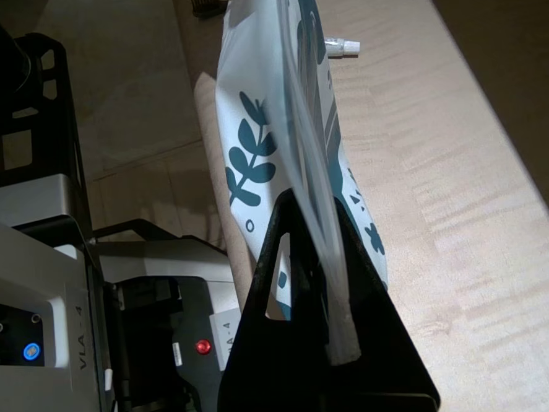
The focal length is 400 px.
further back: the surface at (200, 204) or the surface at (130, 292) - The surface at (200, 204)
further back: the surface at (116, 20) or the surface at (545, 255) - The surface at (116, 20)
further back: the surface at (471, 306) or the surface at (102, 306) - The surface at (102, 306)
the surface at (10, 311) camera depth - 0.408 m
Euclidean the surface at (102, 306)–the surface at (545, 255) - 0.418 m
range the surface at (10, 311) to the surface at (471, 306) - 0.430 m
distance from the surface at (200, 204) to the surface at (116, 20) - 0.770 m
